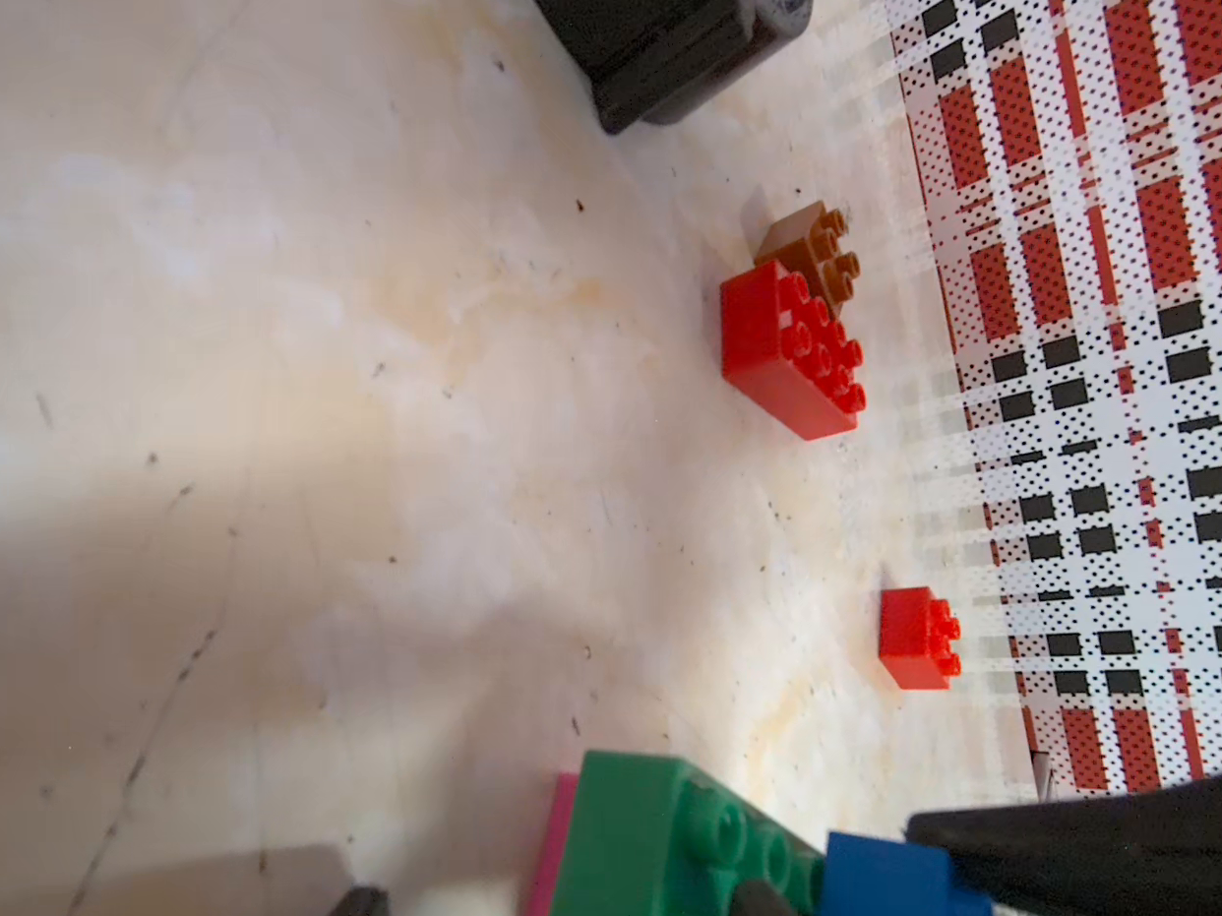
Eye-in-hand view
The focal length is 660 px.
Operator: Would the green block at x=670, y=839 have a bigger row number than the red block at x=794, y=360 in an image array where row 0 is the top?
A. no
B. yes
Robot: B
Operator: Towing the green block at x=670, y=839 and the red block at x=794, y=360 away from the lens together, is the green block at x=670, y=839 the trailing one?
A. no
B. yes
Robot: B
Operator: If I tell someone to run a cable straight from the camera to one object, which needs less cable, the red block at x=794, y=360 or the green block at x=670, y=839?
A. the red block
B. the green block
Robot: B
